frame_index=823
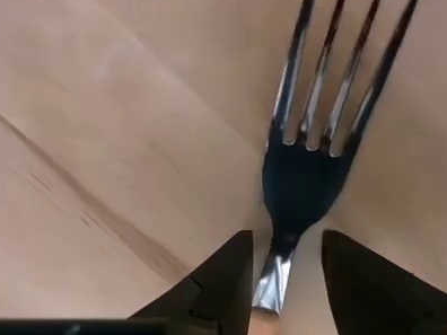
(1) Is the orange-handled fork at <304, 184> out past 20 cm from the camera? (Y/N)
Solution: N.
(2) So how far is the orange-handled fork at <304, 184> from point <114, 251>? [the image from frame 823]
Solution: Approximately 6.2 cm.
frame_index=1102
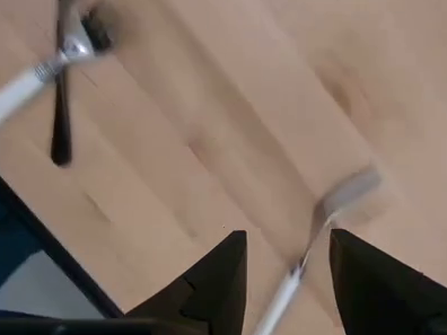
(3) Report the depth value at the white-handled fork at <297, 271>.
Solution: Approximately 24.0 cm.
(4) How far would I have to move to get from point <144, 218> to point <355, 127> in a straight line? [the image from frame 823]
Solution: Approximately 6.5 cm.
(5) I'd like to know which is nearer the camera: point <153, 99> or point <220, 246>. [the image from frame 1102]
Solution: Point <220, 246>.
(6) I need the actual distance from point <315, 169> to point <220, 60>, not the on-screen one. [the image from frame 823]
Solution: Approximately 3.7 cm.
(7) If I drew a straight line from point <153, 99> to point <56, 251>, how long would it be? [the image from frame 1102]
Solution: Approximately 16.0 cm.
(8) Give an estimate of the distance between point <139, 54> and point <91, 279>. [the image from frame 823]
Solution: Approximately 7.2 cm.
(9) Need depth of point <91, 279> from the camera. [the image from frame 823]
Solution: Approximately 12.1 cm.
